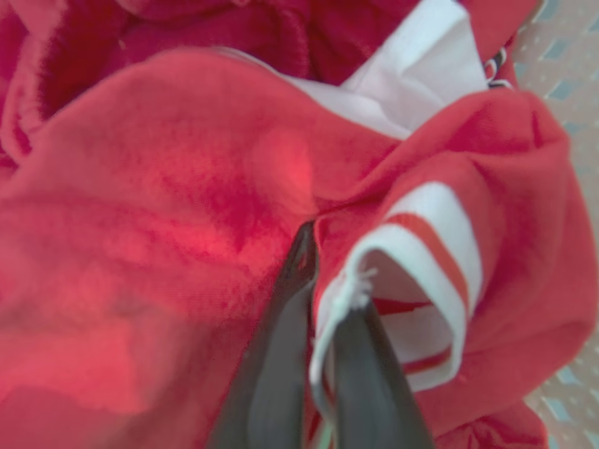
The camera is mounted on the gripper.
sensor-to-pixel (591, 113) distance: 8 cm
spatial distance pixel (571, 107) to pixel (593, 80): 1 cm
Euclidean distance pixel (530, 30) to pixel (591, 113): 4 cm
